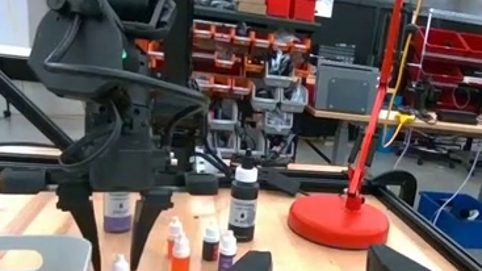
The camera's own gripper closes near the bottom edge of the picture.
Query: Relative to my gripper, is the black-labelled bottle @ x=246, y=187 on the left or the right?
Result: left
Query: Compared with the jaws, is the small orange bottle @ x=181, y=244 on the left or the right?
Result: left
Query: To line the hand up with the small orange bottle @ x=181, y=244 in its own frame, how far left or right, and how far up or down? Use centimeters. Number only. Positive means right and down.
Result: (-11.3, 15.4)
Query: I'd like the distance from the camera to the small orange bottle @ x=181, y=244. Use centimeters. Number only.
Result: 44.5
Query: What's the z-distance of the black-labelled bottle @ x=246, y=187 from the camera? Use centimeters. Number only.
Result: 52.6
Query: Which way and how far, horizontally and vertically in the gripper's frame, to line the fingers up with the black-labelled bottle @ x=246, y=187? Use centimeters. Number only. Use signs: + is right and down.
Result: (-5.2, 12.6)
